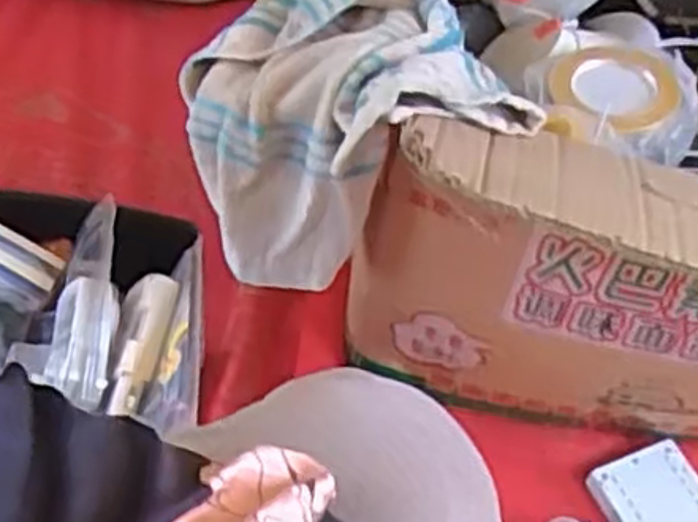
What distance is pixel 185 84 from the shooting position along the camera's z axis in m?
0.771

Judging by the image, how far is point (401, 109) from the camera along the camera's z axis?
616 millimetres

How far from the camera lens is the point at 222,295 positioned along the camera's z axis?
102.3 centimetres

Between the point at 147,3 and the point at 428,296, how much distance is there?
27.02 inches

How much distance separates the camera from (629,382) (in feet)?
2.814

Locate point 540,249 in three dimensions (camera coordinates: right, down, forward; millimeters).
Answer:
(139, -9, 756)

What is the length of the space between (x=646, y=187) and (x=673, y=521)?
15.72 inches

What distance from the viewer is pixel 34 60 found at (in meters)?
1.217

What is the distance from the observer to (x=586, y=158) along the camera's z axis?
0.653m

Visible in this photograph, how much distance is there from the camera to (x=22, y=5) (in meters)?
1.274

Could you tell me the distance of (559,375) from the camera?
86.6cm

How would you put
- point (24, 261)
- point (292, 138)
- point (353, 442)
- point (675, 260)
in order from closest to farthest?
1. point (353, 442)
2. point (675, 260)
3. point (292, 138)
4. point (24, 261)

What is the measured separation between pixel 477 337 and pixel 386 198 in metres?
0.152

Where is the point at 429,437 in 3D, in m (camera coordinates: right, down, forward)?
(0.032, 0.070, 0.410)

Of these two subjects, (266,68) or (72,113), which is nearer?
(266,68)

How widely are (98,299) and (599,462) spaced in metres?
0.474

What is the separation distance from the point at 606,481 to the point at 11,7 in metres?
0.919

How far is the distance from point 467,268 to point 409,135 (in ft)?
0.799

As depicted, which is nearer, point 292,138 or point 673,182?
point 673,182

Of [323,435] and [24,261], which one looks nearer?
[323,435]

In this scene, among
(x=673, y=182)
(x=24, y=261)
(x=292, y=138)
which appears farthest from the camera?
(x=24, y=261)

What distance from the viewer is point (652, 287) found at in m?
0.751

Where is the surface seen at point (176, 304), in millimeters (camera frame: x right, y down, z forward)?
(-131, 33, 757)
